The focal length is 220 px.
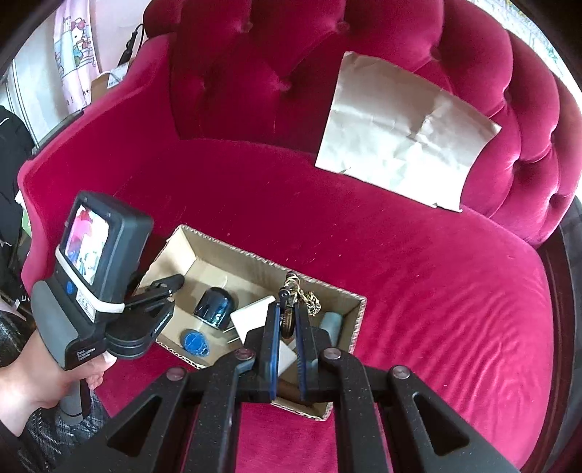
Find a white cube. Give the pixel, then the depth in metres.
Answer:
[253, 315], 0.219 metres

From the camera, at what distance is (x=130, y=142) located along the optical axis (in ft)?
1.150

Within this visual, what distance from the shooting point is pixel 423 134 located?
12.34 inches

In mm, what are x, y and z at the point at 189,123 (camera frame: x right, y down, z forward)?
(-242, -307, 439)

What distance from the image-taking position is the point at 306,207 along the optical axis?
1.091ft

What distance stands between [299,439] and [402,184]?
1.382 ft

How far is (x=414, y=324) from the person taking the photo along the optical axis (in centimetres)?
24.4

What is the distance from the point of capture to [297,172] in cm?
37.7

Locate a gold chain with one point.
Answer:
(309, 298)

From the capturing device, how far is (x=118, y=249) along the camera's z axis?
105 millimetres

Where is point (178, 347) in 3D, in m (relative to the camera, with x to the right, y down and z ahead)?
(-0.122, 0.107, 0.208)

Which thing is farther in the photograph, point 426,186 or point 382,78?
point 426,186

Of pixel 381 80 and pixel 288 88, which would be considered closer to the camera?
pixel 381 80

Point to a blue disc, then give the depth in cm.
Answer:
(195, 342), 21.4 cm

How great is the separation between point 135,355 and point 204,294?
11.0 centimetres

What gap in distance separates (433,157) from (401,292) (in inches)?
10.75

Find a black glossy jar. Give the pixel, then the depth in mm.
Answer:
(215,307), 218 mm

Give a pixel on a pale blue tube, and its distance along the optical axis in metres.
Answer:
(331,324), 0.223 metres

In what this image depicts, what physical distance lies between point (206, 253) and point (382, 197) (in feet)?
0.960

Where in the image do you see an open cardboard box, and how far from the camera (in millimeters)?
[255, 262], 217 millimeters

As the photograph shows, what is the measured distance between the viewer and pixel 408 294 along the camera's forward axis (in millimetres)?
265

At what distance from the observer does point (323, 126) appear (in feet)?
1.230

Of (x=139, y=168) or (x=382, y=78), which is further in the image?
(x=139, y=168)
